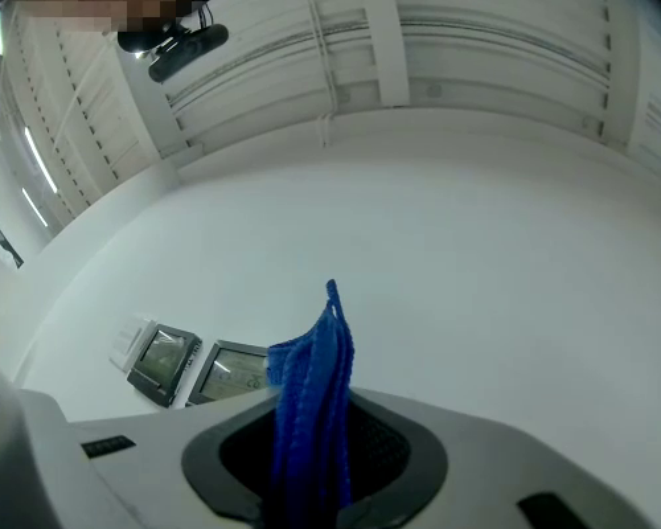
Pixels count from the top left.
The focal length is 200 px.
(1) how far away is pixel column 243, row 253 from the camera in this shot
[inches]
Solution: 12.0 inches
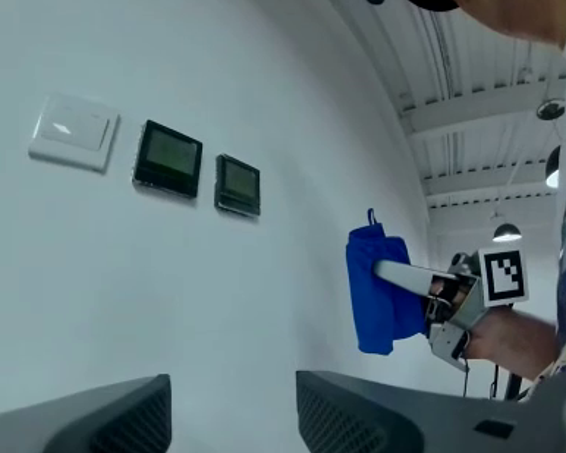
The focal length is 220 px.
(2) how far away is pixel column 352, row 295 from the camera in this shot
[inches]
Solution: 11.2 inches
